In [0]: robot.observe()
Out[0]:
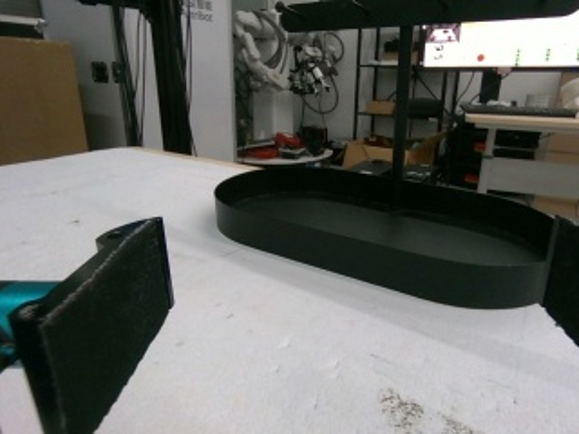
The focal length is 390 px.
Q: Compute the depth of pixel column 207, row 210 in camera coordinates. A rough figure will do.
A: about 40 cm
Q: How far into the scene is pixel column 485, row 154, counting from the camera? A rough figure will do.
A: about 162 cm
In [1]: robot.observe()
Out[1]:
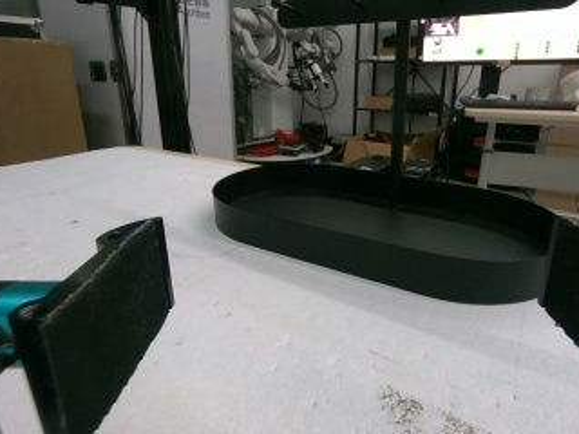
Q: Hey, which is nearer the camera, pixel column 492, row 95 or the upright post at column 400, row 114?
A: the upright post at column 400, row 114
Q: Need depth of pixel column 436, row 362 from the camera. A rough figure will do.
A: about 18 cm
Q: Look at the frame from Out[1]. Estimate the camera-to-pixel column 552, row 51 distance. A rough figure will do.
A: about 138 cm
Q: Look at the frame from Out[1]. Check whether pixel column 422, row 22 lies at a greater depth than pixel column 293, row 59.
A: no
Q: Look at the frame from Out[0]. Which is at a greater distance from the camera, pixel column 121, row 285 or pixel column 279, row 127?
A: pixel column 279, row 127
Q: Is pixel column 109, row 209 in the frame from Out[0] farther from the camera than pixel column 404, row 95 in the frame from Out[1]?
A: yes
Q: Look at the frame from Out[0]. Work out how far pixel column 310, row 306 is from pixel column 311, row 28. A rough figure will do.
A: about 26 cm
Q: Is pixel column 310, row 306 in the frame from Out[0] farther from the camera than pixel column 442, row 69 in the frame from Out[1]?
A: no
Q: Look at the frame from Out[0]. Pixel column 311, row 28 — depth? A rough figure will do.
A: about 36 cm
